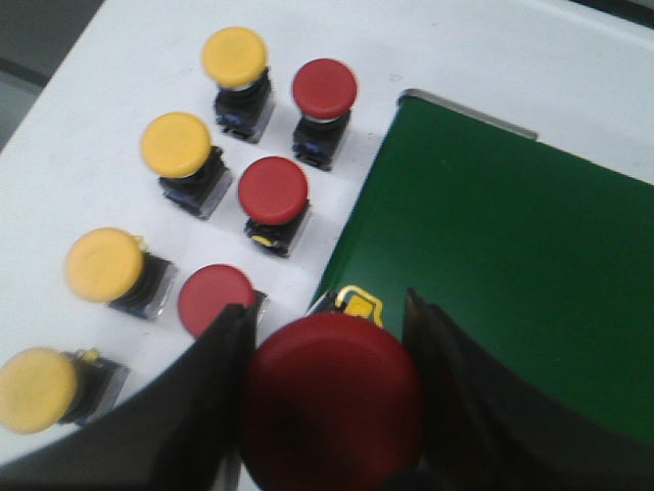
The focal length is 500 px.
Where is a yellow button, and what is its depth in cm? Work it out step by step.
Pixel: (235, 53)
Opposite edges: (213, 78), (257, 34)
Size in the image = sqrt((257 - 213)**2 + (78 - 34)**2) = 62 px
Actual size ~ 3.7 cm
Depth = focal length * actual size / size in the image = 500 * 3.7 / 62 = 29.8 cm
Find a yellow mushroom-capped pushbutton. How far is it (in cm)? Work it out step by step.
Pixel: (105, 261)
Opposite edges: (85, 299), (122, 230)
Size in the image = sqrt((122 - 85)**2 + (299 - 230)**2) = 78 px
Actual size ~ 3.9 cm
Depth = focal length * actual size / size in the image = 500 * 3.9 / 78 = 25.0 cm
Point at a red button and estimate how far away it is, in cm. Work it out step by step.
Pixel: (323, 84)
Opposite edges: (292, 88), (356, 88)
Size in the image = 356 - 292 = 64 px
Actual size ~ 3.6 cm
Depth = focal length * actual size / size in the image = 500 * 3.6 / 64 = 28.1 cm
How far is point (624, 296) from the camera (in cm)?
26.1
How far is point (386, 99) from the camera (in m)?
0.372
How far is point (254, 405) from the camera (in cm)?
9.5
